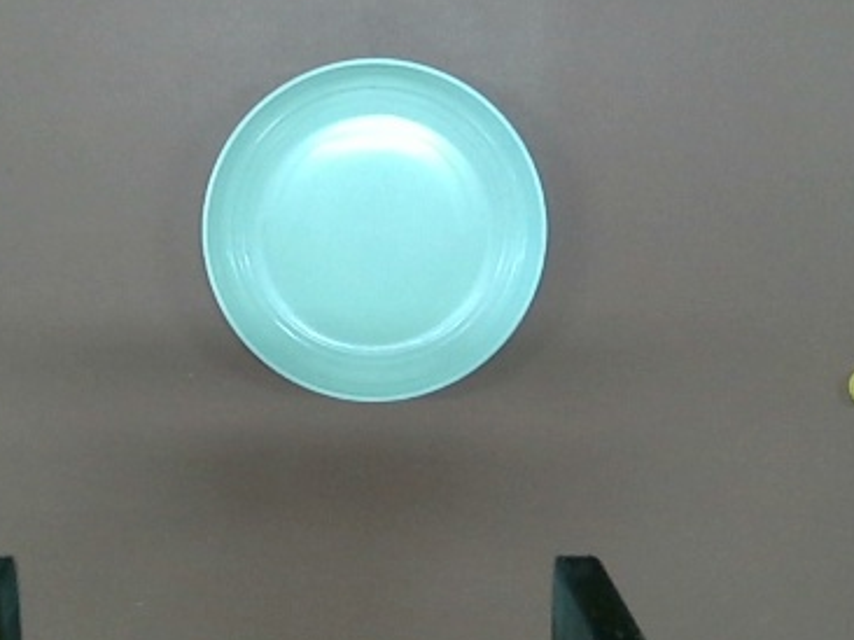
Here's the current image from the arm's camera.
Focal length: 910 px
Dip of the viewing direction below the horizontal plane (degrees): 79
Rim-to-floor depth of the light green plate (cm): 1.8
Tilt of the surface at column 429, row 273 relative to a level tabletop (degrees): 2
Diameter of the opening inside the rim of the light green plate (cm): 18.5
